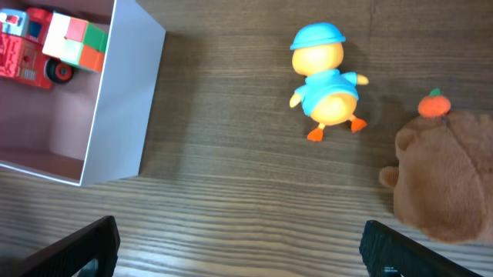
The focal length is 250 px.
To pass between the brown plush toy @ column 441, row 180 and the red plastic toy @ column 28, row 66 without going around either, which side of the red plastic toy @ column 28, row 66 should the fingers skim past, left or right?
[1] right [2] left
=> [1] right
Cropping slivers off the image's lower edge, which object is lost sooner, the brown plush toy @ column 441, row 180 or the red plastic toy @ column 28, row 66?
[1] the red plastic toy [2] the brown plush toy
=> [2] the brown plush toy
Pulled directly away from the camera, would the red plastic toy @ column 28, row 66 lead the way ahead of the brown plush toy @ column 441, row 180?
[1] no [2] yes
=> [2] yes
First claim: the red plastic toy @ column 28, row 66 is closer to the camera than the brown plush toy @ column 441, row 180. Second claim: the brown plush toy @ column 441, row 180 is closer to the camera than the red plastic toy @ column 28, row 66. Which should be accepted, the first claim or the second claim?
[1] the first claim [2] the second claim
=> [2] the second claim
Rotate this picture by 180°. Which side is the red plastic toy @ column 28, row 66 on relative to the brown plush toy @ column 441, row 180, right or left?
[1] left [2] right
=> [2] right
